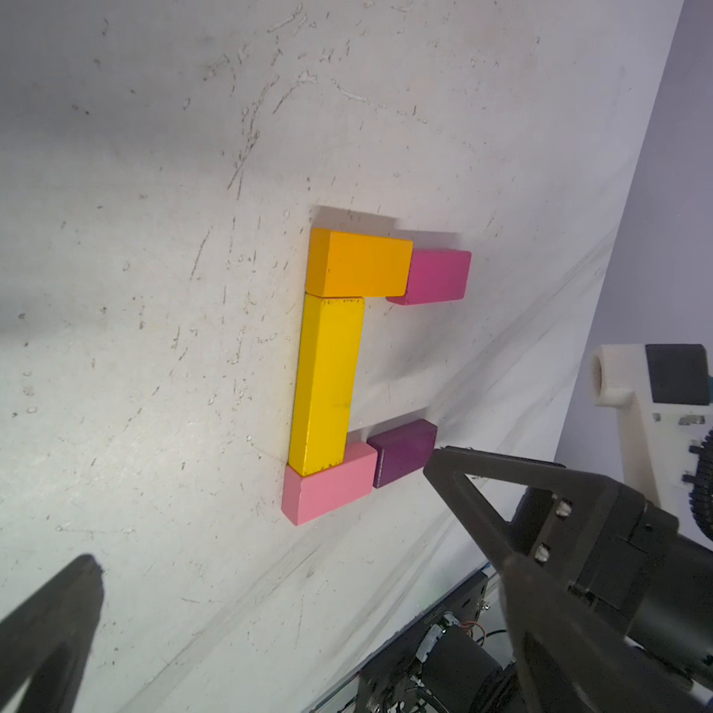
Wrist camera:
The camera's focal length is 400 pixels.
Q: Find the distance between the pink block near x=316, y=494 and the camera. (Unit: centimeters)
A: It's about 22.5 cm away.
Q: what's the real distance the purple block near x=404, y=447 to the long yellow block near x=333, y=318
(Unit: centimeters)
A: 11.8 cm or so.
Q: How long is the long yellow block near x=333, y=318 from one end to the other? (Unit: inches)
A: That's around 3.5 in.
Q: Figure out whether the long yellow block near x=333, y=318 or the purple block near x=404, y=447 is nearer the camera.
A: The long yellow block is nearer the lens.
